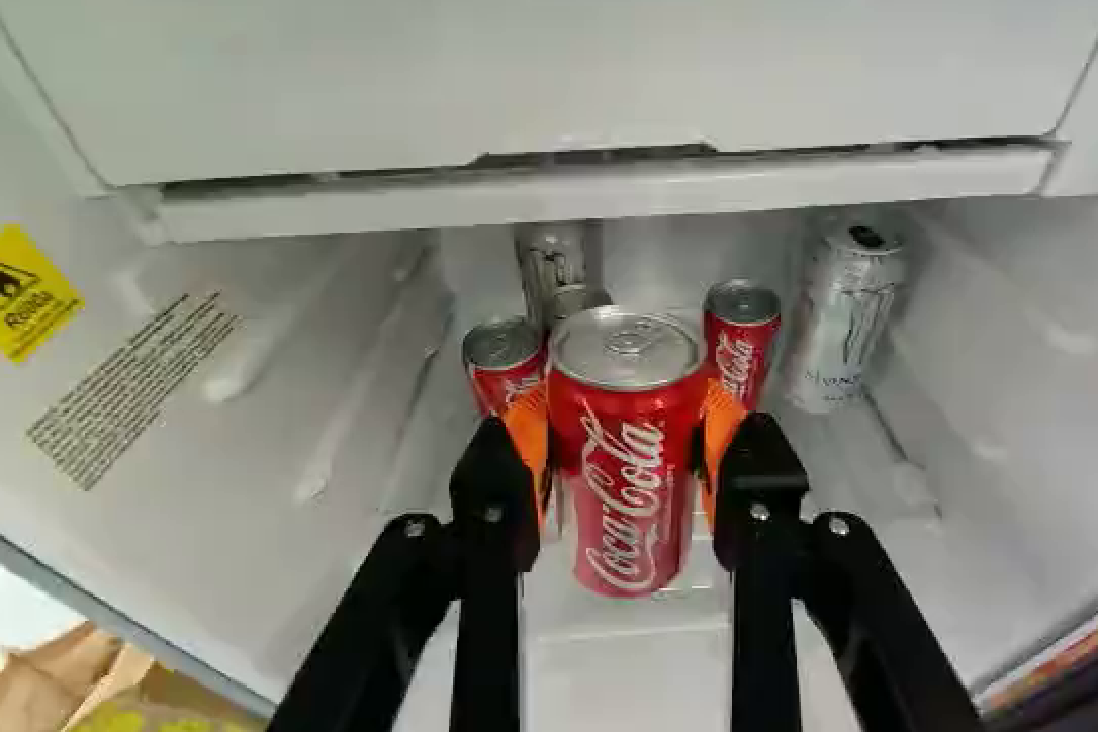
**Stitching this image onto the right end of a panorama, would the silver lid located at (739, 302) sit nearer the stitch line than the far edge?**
no

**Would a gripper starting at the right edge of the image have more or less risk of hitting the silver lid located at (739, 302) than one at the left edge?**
more

